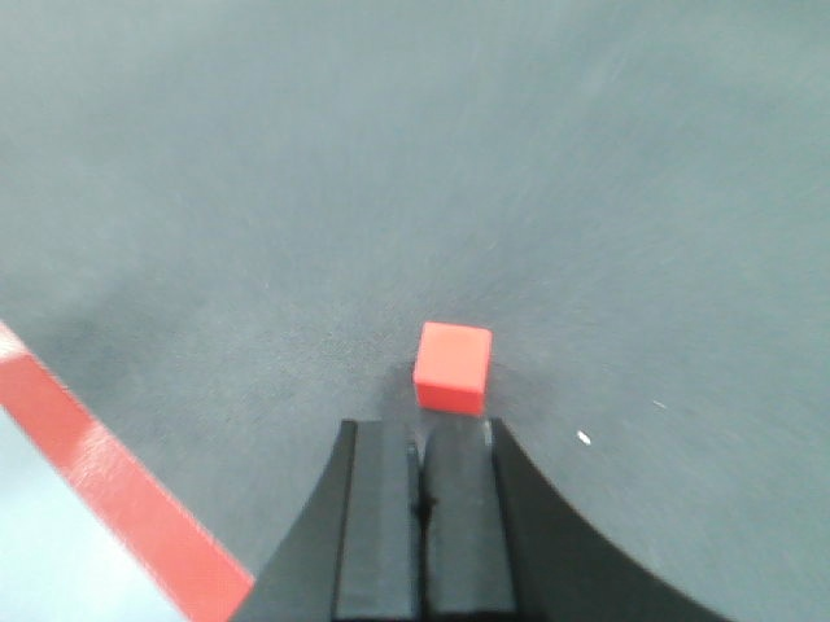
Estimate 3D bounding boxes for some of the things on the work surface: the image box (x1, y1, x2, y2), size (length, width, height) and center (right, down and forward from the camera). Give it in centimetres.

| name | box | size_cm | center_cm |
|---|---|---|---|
| red cube | [414, 321, 493, 416] | [3.9, 3.6, 3.1] | [2.0, 3.2, 33.6] |

